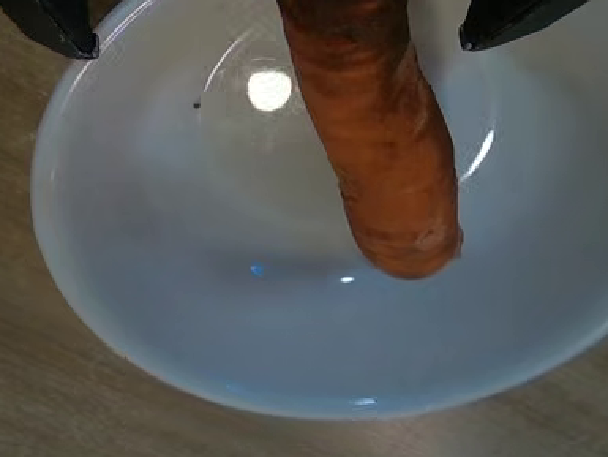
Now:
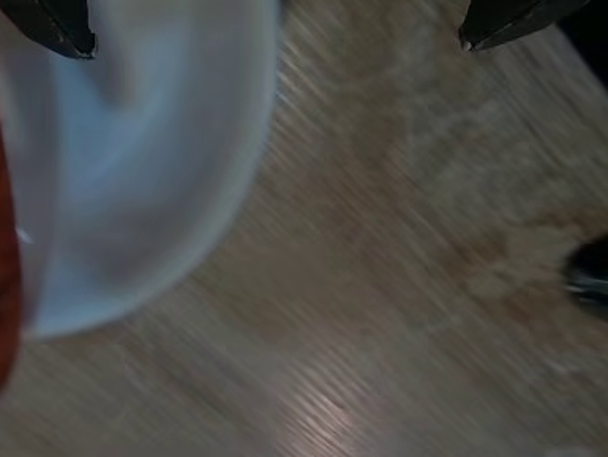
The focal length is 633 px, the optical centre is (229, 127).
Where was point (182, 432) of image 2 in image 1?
[467, 428]
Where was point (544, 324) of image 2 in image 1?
out of view
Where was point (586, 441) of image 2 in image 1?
out of view
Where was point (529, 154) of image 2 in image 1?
out of view
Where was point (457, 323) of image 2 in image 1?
out of view
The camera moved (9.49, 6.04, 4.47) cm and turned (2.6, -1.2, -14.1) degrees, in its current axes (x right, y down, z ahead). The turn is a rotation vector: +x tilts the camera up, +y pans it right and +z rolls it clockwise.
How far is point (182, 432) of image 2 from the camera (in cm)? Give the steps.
Match in image 1: (467, 428)
Lens distortion: small
With the camera's turn undone = (467, 428) rotated by (-2.6, 1.2, 14.1) degrees = (401, 519)
Parallax in x = 401 - 182 = 219 px
Pixels from centre = 401 - 229 = 172 px
Depth = (focal length × move right - pixels from centre × move ahead) / parallax = (633 × 9.49 - 172 × 4.47) / 219 = (6007.17 - 768.84) / 219 = 5238.33 / 219 = 23.9 cm
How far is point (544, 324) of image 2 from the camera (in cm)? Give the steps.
Match in image 1: out of view, so can't triangulate
Depth by eye ≈ 18.0 cm
